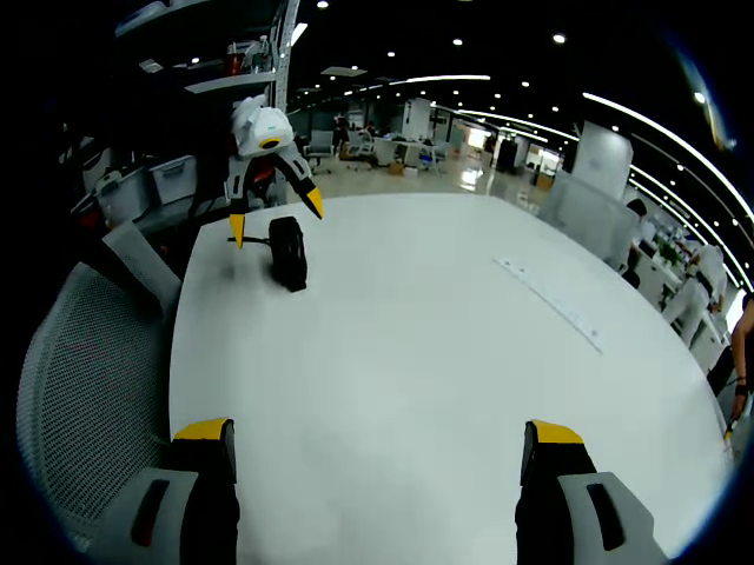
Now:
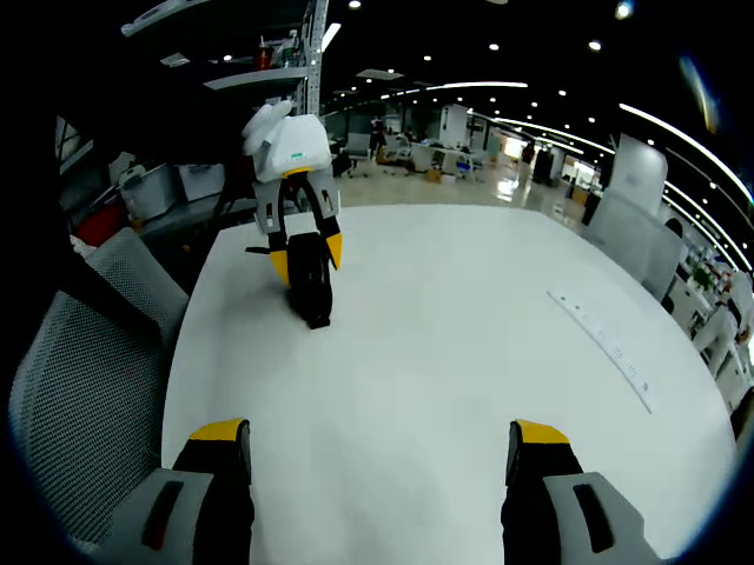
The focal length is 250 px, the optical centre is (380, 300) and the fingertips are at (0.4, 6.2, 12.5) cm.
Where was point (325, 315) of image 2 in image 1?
[302, 279]
